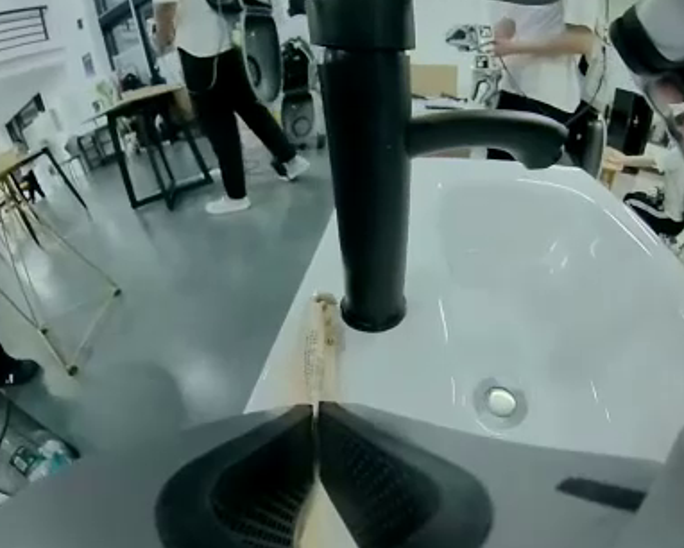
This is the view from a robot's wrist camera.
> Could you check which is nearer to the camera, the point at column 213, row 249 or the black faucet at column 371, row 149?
The black faucet at column 371, row 149 sits closer.
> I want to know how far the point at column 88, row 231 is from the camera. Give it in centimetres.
Maybe 154 centimeters.
